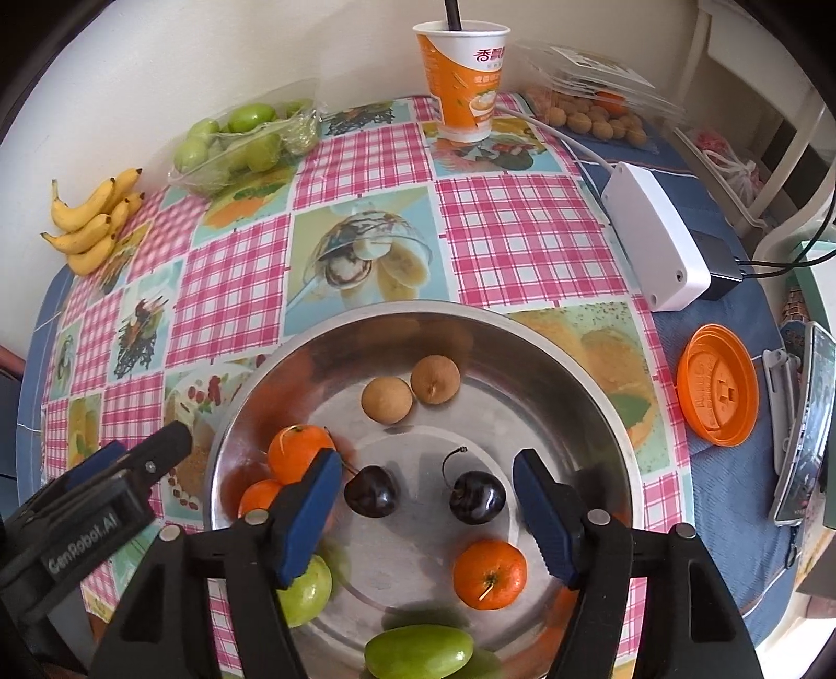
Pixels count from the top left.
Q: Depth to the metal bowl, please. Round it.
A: 17 cm
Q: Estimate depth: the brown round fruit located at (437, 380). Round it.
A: 16 cm
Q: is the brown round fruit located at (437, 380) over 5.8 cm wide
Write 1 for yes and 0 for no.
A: 0
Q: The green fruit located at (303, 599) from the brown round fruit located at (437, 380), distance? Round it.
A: 13 cm
